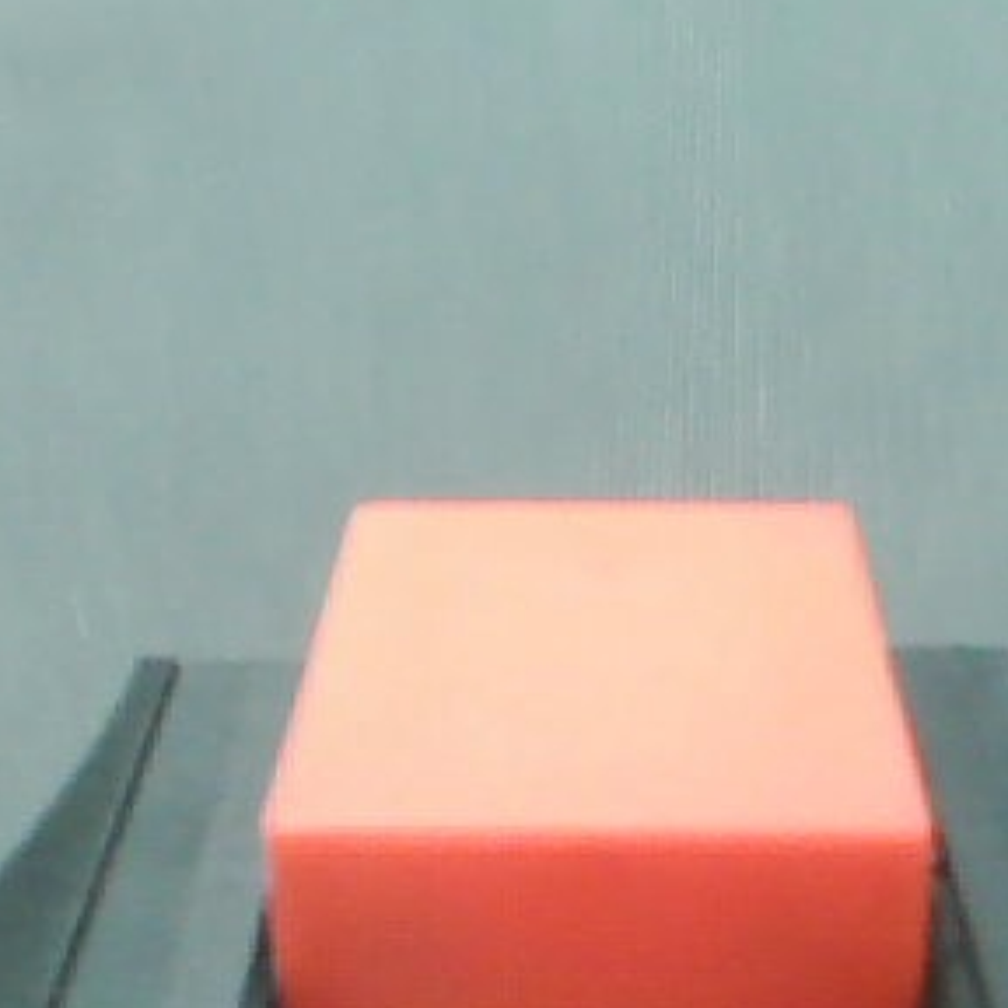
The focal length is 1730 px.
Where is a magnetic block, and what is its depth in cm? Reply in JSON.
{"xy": [600, 810], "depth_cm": 8.8}
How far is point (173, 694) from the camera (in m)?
0.106
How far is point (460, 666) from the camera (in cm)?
9.8
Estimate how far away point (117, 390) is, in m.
0.391
